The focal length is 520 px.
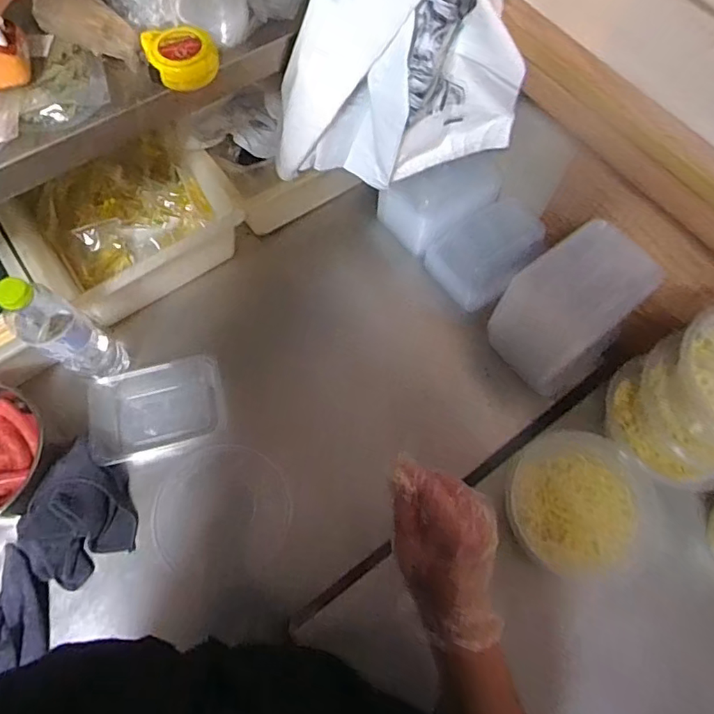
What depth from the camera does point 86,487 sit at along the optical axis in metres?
0.625

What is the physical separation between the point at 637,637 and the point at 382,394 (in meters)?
0.446

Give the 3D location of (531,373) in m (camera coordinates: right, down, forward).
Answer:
(0.225, 0.021, 0.671)

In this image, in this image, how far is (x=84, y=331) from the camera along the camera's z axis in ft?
1.958

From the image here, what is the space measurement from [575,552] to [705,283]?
1.131 feet

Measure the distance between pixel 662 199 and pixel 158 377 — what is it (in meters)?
0.676

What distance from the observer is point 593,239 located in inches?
24.15

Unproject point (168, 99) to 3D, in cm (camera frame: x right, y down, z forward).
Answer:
(-20.1, -27.4, 53.8)

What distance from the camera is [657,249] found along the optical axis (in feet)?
2.168

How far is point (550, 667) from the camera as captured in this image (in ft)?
1.969

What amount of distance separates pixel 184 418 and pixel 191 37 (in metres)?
0.459

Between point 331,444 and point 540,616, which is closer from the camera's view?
point 540,616

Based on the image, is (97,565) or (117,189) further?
(117,189)

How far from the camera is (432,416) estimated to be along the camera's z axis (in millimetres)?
780

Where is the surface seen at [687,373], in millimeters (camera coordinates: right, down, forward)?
(343, 17, 540)

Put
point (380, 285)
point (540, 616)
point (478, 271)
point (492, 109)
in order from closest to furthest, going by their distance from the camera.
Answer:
point (540, 616) → point (492, 109) → point (478, 271) → point (380, 285)

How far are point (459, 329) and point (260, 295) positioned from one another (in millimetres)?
338

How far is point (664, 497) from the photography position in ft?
2.105

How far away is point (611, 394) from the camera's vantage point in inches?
26.23

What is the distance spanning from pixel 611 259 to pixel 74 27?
0.627 meters

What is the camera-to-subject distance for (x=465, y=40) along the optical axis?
56.0cm

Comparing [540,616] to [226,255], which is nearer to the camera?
[540,616]

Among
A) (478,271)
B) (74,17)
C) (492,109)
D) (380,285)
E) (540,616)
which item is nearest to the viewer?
(74,17)
